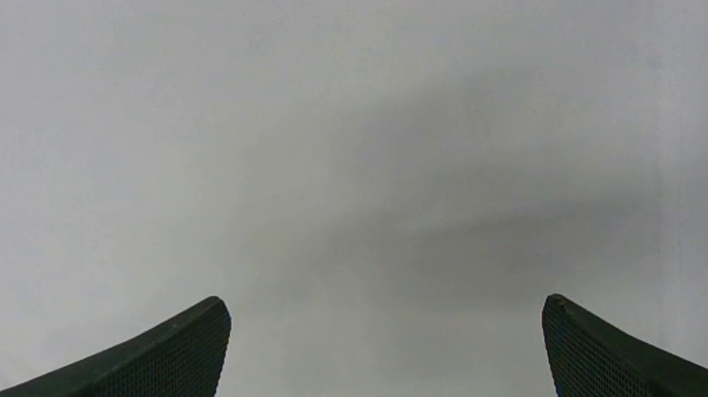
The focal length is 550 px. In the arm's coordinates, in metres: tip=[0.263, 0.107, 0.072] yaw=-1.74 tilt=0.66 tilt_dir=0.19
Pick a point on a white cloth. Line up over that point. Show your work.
White cloth: at (380, 123)
Going straight down, the gripper lands at: (429, 249)
Error right in the picture ~ -0.017 m
Error up in the picture ~ 0.047 m
Picture right, in the arm's axes = (cos(yaw), sin(yaw)) = (cos(-1.74), sin(-1.74)) = (-0.168, -0.986)
Picture up, in the arm's axes = (-sin(yaw), cos(yaw)) = (0.986, -0.168)
Move = error right * picture right + error up * picture up = -0.017 * (-0.168, -0.986) + 0.047 * (0.986, -0.168) = (0.049, 0.009) m
New position = tip + move = (0.263, 0.107) + (0.049, 0.009) = (0.312, 0.116) m
Distance to move = sqrt(0.049**2 + 0.009**2) = 0.050 m
Already lined up (within 0.02 m)? 0.050 >= 0.02, so no
